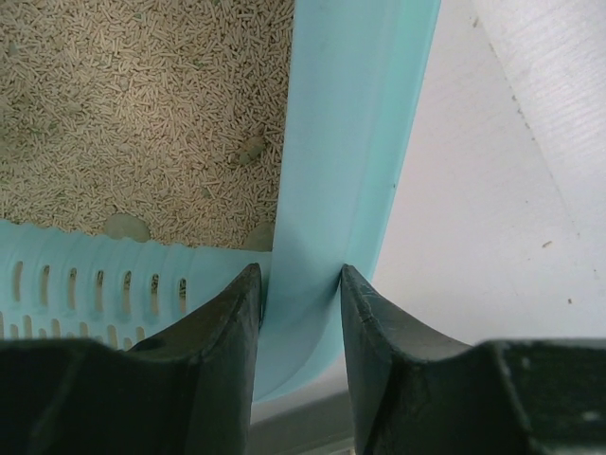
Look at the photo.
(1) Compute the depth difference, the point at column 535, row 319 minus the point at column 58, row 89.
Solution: 42 mm
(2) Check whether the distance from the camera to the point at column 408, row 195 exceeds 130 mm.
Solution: Yes
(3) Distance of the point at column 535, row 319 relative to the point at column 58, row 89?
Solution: 334 mm
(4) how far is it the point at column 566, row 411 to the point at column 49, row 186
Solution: 274 mm
